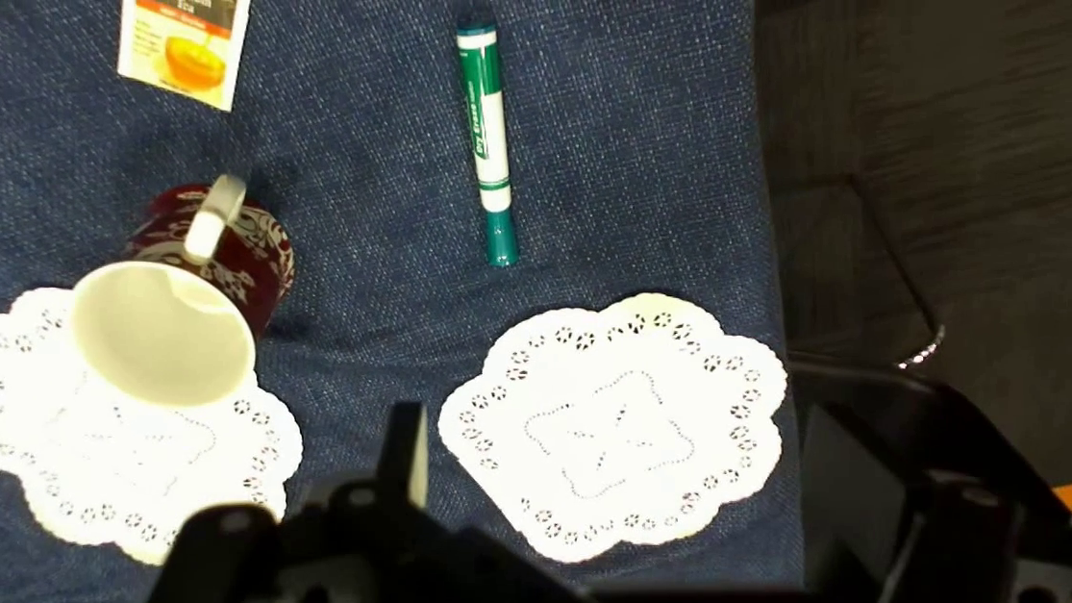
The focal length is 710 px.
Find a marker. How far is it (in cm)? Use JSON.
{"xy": [477, 35], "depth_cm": 33.9}
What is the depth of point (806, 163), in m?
1.186
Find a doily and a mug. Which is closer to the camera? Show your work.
Doily: at (610, 431), depth ≈ 51.5 cm
Mug: at (173, 306), depth ≈ 40.2 cm
Comparison: 40.2 < 51.5
Closer to the camera: mug
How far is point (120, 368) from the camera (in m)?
0.370
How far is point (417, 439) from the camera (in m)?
0.141
